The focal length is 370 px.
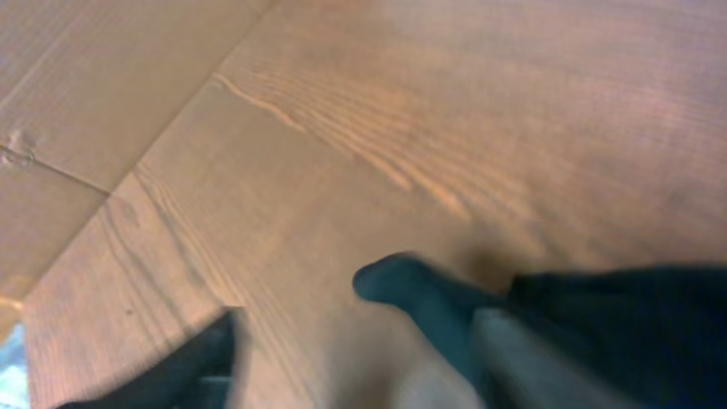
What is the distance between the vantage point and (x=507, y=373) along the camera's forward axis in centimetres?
7.4

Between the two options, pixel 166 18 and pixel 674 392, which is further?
pixel 166 18

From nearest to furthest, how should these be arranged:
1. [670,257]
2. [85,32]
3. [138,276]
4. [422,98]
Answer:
[670,257]
[422,98]
[138,276]
[85,32]

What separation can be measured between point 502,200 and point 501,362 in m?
0.201

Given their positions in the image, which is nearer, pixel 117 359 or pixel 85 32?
pixel 117 359

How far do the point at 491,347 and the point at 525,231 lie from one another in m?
0.181

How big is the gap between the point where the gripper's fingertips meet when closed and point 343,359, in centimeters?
18.8

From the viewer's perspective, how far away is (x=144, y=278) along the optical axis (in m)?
0.424

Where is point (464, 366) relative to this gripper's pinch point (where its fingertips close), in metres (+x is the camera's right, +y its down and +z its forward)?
(0.060, 0.059, 0.115)

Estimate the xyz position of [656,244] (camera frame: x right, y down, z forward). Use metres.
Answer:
(0.168, 0.024, 0.207)

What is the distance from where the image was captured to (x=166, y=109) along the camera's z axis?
569 mm

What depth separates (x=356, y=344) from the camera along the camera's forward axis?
10.46 inches

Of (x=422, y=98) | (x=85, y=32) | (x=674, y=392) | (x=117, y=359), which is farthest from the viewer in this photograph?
(x=85, y=32)

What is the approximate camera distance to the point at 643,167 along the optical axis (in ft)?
0.744

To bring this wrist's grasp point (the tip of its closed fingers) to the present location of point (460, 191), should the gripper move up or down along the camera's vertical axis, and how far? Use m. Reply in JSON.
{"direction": "up", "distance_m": 0.043}

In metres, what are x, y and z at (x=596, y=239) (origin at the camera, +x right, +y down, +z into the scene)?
(0.144, 0.022, 0.222)

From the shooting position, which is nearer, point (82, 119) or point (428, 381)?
point (428, 381)

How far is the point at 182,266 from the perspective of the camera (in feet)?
1.316

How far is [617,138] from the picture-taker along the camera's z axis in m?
0.242

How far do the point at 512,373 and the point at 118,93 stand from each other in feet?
2.037

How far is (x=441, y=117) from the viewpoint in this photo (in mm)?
321

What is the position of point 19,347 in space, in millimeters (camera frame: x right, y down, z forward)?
(-457, 194, 491)

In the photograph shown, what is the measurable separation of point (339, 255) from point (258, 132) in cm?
21.6

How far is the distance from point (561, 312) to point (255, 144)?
355 mm

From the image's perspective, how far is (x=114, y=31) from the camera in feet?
1.622

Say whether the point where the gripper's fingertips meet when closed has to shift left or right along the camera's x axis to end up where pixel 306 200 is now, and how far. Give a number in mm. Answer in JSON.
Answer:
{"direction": "left", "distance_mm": 51}

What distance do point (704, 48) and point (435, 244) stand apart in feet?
0.717
